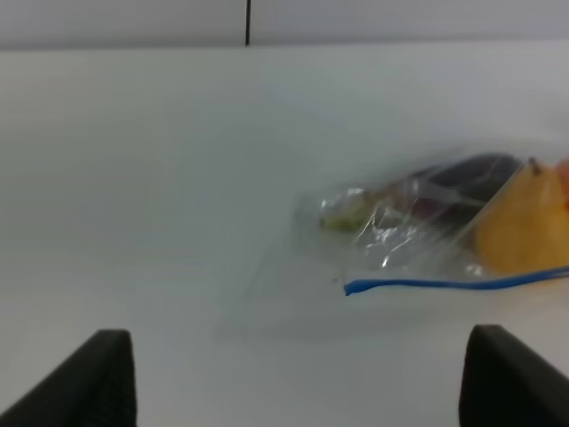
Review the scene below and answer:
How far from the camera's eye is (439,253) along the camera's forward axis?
0.508 metres

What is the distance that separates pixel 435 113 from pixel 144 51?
28.1 cm

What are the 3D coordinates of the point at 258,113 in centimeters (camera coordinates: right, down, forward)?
(-2.3, -8.9, 59.8)

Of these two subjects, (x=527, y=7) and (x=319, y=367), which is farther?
(x=527, y=7)

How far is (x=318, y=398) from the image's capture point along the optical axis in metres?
0.433

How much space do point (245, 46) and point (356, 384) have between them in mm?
376

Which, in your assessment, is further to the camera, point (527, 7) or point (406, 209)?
point (527, 7)

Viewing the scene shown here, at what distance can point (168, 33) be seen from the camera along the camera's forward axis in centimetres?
65.7

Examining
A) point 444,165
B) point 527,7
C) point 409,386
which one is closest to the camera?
point 409,386

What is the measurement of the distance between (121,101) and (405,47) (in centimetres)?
28.3

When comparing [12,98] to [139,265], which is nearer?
[139,265]

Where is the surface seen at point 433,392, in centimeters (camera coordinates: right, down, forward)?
(9.6, 11.5, 44.0)

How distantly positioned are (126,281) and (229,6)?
29.7 cm

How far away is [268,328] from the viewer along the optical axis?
1.518 ft

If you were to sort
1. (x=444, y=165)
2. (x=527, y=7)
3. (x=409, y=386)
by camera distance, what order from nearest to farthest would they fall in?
(x=409, y=386)
(x=444, y=165)
(x=527, y=7)

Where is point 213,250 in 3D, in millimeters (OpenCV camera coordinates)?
(-53, 27, 501)

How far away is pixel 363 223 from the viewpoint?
1.718ft

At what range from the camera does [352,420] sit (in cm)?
42.5

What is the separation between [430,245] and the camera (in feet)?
1.680

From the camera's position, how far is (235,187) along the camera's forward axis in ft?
1.775

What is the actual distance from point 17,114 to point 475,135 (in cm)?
39.6

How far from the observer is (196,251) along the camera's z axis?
500mm

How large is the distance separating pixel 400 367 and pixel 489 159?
197 millimetres
